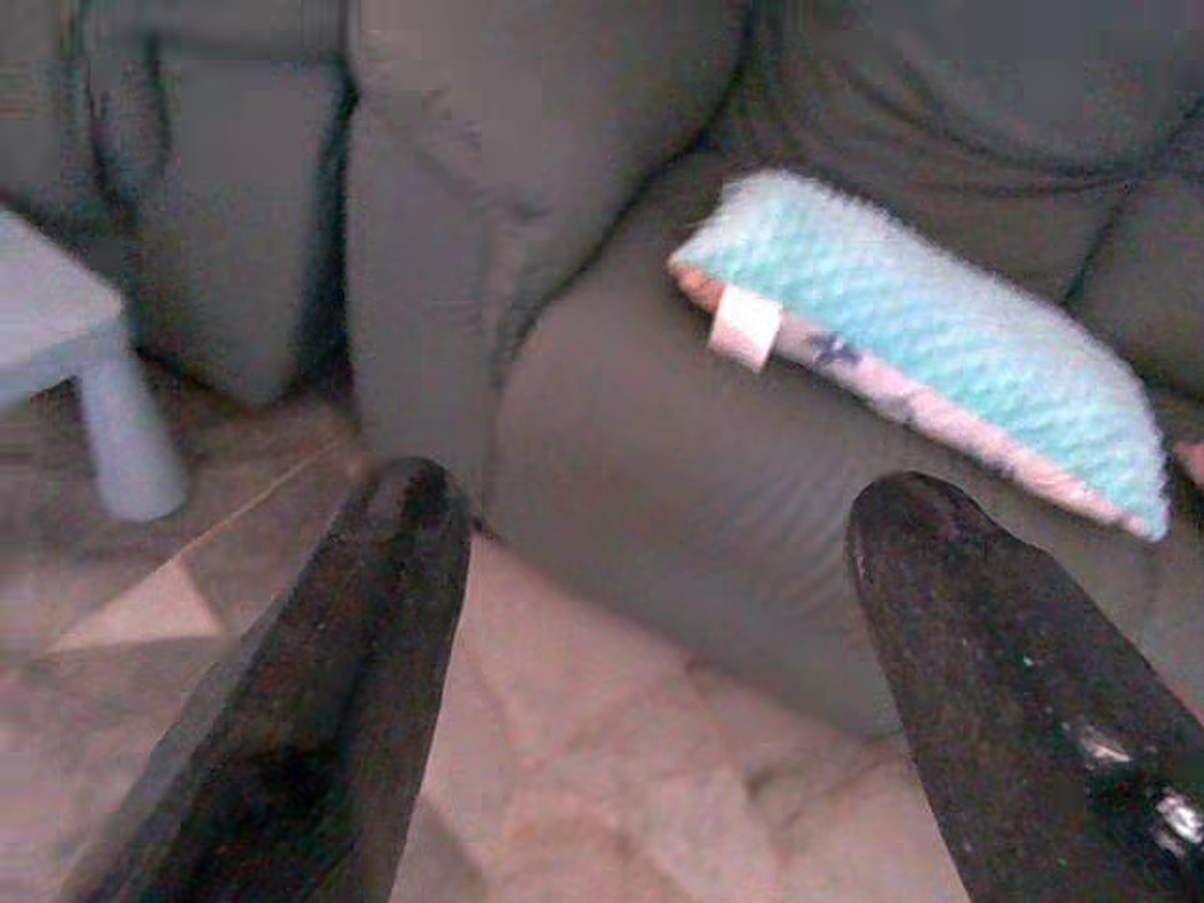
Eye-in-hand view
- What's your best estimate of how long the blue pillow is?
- 15.3 inches
